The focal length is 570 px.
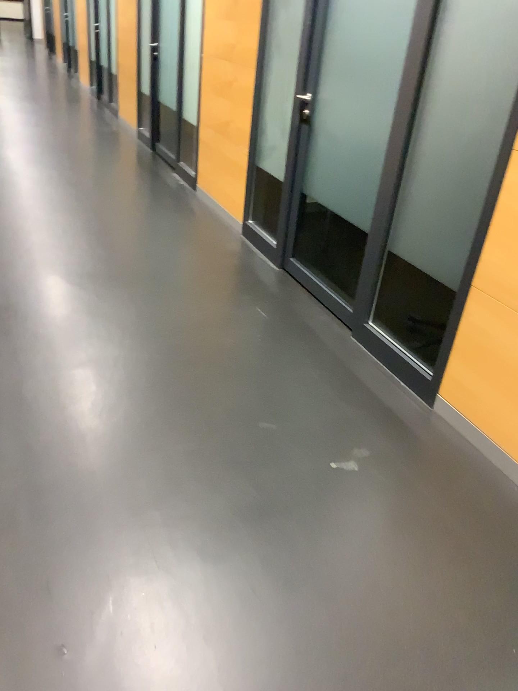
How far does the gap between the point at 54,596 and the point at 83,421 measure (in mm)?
740

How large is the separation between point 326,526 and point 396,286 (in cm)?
211

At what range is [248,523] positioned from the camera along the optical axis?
181cm

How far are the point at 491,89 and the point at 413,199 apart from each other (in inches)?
22.5

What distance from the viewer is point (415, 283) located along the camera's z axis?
3.67m

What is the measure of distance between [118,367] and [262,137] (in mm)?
2199

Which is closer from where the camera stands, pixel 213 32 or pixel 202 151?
pixel 213 32

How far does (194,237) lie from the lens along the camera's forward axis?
4008 mm

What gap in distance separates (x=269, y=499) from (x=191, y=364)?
0.86 meters

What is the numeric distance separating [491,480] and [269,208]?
2509 millimetres

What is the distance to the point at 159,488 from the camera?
1.90 metres

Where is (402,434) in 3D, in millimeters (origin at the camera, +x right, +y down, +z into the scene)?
(579, 388, 2309)

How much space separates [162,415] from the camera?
2238 mm

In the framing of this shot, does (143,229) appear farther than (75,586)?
Yes

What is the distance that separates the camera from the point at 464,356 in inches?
90.3

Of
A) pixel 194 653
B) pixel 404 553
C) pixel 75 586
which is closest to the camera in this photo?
pixel 194 653

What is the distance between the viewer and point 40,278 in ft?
10.4

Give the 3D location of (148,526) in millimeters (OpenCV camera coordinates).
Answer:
(-335, 576, 1756)

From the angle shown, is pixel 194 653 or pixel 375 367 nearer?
pixel 194 653

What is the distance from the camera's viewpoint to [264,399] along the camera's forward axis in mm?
2410

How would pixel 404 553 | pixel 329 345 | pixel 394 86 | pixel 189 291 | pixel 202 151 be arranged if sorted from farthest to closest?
pixel 202 151 → pixel 189 291 → pixel 329 345 → pixel 394 86 → pixel 404 553

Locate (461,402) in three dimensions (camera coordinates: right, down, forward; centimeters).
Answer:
(83, 26, 234)

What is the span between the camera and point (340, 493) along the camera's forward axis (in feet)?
6.45
